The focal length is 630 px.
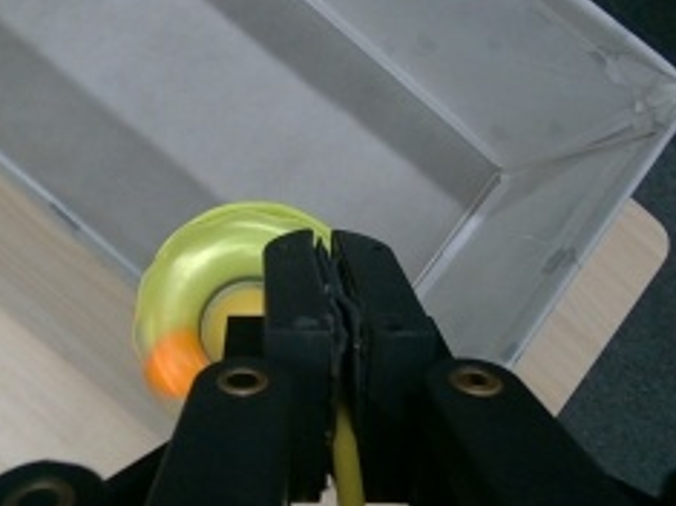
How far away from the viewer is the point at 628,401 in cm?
124.2

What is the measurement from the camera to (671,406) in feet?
4.14

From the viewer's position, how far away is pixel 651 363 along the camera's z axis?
125.8 cm

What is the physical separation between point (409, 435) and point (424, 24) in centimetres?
43.4

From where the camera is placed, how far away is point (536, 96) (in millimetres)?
449

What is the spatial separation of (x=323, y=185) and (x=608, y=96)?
210 mm

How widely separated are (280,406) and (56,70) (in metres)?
0.48

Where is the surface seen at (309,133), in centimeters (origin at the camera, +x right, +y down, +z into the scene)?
(-2.5, -9.7, 51.0)

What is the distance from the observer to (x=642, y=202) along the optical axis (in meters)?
1.28

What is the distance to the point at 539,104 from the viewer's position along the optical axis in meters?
0.45

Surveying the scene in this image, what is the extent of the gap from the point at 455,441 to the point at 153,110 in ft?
1.53

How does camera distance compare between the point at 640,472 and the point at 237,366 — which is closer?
the point at 237,366

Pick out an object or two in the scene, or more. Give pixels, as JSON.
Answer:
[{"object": "toy", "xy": [214, 280]}]

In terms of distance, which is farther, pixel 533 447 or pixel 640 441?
pixel 640 441

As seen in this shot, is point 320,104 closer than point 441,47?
No

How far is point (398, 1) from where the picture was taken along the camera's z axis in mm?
466

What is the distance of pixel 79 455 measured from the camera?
0.45 meters

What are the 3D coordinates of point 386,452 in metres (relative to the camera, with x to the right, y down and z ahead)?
(0.006, 0.027, 0.085)
